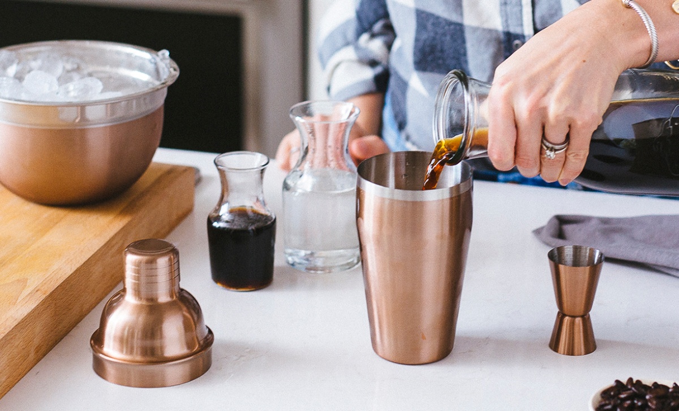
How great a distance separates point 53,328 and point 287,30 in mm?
1960

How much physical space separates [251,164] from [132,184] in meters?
0.25

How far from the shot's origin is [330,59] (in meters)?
1.78

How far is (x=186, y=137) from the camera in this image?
3.07 metres

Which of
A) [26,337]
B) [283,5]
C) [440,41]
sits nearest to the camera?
[26,337]

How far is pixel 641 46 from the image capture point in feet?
2.97

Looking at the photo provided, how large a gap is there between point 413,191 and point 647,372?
0.34m

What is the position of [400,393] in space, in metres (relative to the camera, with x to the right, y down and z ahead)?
(0.06, 0.20, 0.81)

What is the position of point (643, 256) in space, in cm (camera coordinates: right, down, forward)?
(42, 7, 107)

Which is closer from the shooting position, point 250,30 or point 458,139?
point 458,139

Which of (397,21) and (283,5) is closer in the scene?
(397,21)

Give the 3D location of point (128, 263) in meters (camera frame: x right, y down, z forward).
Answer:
(-0.22, 0.06, 0.81)

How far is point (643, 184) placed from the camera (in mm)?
957

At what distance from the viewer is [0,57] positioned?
1.22m

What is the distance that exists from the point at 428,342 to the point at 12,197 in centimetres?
69

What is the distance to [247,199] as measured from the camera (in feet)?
3.30

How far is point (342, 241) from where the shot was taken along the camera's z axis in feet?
3.53

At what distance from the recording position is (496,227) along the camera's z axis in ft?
4.04

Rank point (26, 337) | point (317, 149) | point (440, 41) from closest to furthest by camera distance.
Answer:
point (26, 337) < point (317, 149) < point (440, 41)

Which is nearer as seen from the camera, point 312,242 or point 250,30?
point 312,242

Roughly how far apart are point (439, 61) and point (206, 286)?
771 mm

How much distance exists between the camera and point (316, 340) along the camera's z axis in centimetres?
91

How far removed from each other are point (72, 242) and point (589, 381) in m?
0.66
